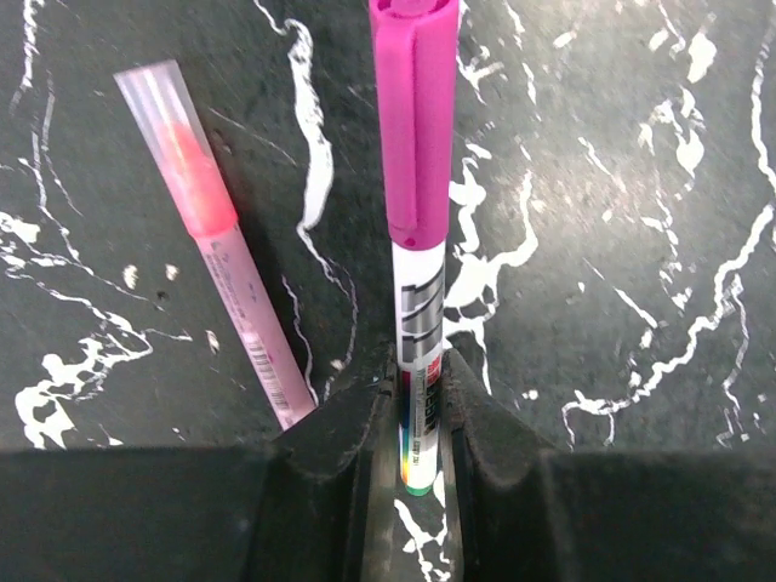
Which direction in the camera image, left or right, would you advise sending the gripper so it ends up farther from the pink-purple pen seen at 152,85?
right
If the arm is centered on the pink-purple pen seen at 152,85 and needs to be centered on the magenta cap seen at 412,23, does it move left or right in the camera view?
right
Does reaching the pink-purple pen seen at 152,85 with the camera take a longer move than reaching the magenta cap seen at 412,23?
yes
